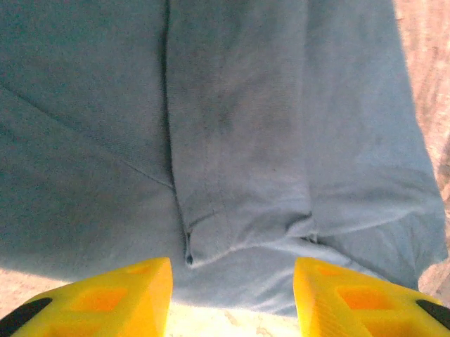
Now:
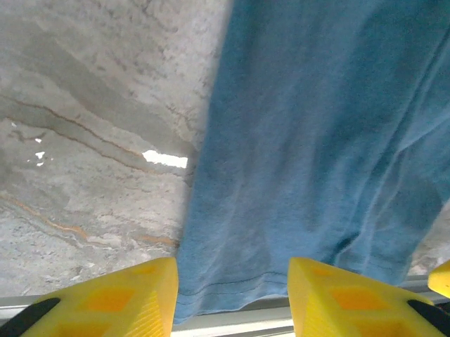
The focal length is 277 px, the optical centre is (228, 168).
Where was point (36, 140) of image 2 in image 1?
out of view
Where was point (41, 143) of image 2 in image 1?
out of view
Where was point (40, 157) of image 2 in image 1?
out of view
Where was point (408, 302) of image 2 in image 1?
on the gripper
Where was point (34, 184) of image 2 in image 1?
out of view
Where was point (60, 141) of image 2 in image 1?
out of view
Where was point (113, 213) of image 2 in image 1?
out of view
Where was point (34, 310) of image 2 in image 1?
on the gripper
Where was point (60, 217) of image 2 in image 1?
out of view
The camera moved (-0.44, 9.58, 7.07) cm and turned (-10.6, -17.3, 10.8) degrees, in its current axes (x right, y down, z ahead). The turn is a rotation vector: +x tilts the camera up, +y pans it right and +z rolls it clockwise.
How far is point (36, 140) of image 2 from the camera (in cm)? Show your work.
Same point in image 1: out of view, so can't triangulate
Estimated depth ≈ 8.9 cm
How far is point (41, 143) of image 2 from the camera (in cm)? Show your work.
Same point in image 1: out of view, so can't triangulate
Estimated depth ≈ 9.0 cm
